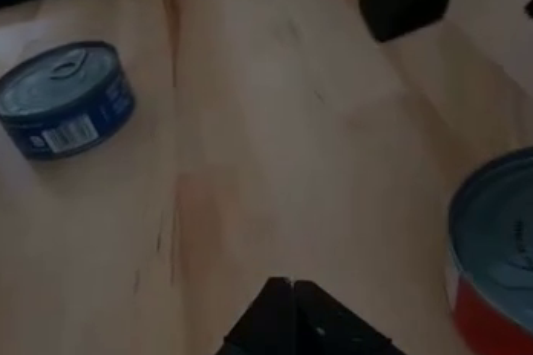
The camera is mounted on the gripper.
1. To keep a napkin apart from the blue-labelled tin at pixel column 60, row 100, which side of the photo, left or right, should it be placed on?
right
2. To reach the blue-labelled tin at pixel column 60, row 100 from the image centre, should the gripper move towards or away from the image's left edge?
towards
